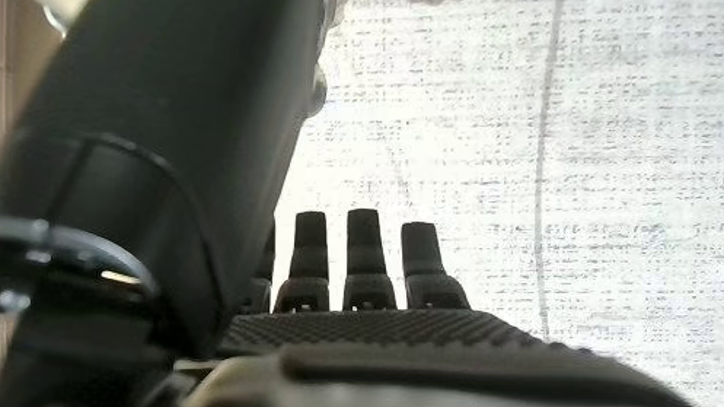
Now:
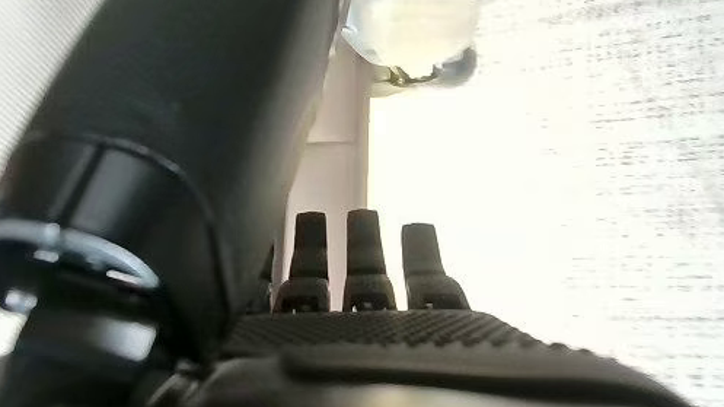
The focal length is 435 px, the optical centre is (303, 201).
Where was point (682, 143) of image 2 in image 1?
[369, 125]
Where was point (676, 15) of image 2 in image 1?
[366, 15]
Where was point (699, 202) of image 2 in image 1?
[382, 175]
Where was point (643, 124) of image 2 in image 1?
[341, 106]
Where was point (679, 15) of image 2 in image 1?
[368, 16]
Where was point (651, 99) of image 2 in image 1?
[347, 86]
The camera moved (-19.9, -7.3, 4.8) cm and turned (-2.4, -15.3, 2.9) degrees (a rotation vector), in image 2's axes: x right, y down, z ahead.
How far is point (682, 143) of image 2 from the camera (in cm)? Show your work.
In image 1: (369, 125)
Lens distortion: small
Corrected for the turn = (369, 125) rotated by (2.4, 15.3, -2.9) degrees = (492, 92)
Disparity in x = 492 - 682 = -190 px
Pixels from centre = 492 - 303 = 189 px
Depth = (focal length * move right - pixels from centre * move ahead) / disparity = (435 * (-19.9) - 189 * 4.8) / (-190) = (-8656.5 - 907.2) / (-190) = -9563.7 / (-190) = 50.3 cm
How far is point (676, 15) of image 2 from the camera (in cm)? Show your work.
In image 1: (366, 15)
Lens distortion: small
Corrected for the turn = (366, 15) rotated by (2.4, 15.3, -2.9) degrees = (484, -29)
Disparity in x = 484 - 676 = -192 px
Pixels from centre = 484 - 303 = 181 px
Depth = (focal length * move right - pixels from centre * move ahead) / disparity = (435 * (-19.9) - 181 * 4.8) / (-192) = (-8656.5 - 868.8) / (-192) = -9525.3 / (-192) = 49.6 cm
